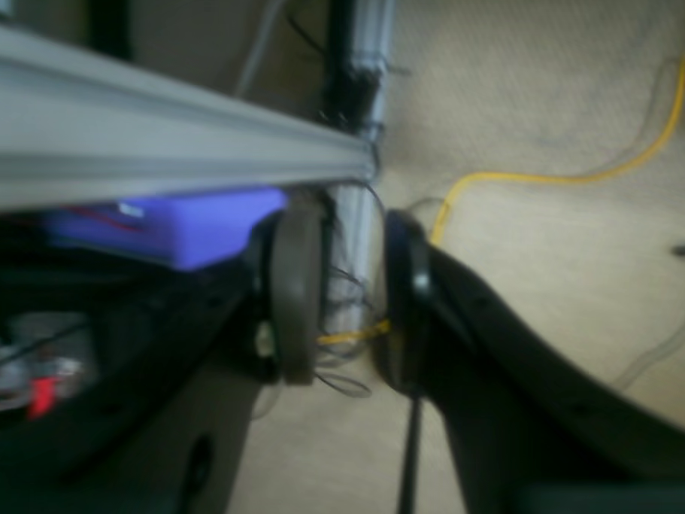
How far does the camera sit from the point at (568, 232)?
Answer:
78.1 centimeters
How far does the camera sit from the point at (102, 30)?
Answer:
92.0 centimeters
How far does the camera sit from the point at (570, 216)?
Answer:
77.5 centimeters
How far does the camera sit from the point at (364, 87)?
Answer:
72.0 centimeters
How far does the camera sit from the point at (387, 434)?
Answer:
98.0 centimeters
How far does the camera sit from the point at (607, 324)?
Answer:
79.7 centimeters
